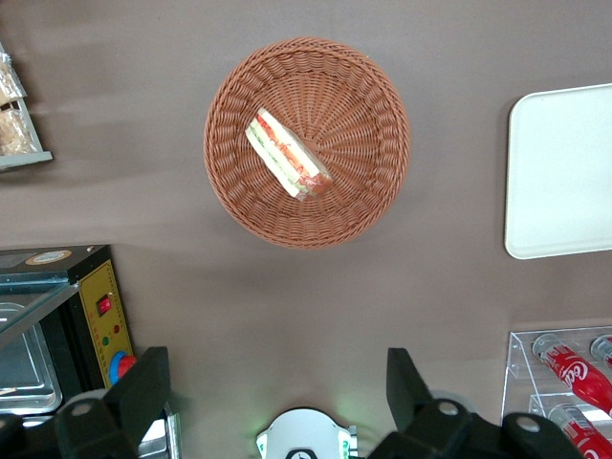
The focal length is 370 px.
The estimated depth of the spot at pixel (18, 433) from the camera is ten centimetres.
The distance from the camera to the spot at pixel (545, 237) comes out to sixty-two centimetres.
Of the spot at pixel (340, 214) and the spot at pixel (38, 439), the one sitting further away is the spot at pixel (340, 214).
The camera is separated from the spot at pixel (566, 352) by sixty-two centimetres.
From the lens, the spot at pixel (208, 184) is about sixty centimetres away.
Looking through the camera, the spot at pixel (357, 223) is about fifty-six centimetres away.
